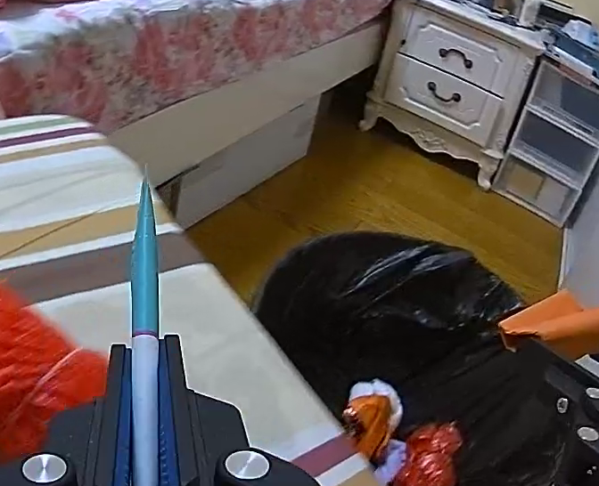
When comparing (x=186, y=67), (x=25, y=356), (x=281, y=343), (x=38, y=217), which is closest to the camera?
(x=25, y=356)

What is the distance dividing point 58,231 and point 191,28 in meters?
0.66

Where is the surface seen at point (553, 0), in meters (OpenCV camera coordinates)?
(1.054, -0.894, 1.827)

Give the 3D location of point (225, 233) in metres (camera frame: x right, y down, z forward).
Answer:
(-0.180, -0.023, 1.337)

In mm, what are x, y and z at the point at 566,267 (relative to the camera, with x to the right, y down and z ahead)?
(857, 80, 1583)

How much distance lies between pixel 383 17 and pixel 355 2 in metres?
0.34

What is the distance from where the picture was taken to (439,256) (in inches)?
19.13

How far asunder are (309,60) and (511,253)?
2.741ft

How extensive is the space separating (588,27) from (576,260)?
79.5 cm

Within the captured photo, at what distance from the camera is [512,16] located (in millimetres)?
1765

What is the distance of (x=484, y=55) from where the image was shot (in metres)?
1.67

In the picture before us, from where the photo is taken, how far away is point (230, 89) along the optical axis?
1.06 metres

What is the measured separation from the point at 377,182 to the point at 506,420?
1.34 metres

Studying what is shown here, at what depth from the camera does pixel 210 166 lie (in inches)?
49.00

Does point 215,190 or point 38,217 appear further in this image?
point 215,190

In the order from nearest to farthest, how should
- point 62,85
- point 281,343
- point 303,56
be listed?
point 281,343
point 62,85
point 303,56

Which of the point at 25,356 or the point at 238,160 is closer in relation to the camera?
the point at 25,356

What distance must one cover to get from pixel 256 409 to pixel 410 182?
1623 millimetres

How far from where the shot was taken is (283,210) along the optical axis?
1.48 m

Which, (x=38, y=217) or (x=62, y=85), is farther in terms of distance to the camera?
(x=62, y=85)

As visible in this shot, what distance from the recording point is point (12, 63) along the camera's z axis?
1.824 feet

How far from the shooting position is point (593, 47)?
1548 millimetres

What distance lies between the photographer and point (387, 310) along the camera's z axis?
1.569 feet
